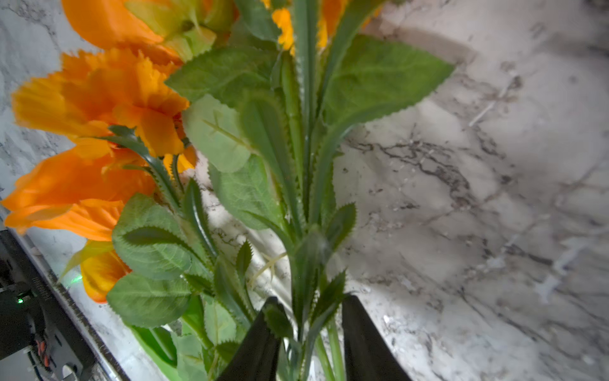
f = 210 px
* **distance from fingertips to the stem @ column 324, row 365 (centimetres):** 4.6
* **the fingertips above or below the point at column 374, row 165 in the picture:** below
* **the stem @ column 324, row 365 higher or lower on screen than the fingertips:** lower
